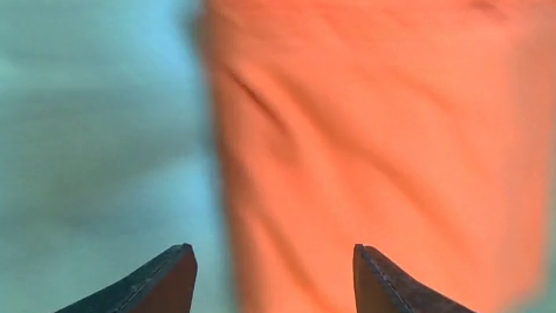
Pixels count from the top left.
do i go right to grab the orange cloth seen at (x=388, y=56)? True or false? true
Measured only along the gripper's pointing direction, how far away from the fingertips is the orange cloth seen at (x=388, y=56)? 4.5 in
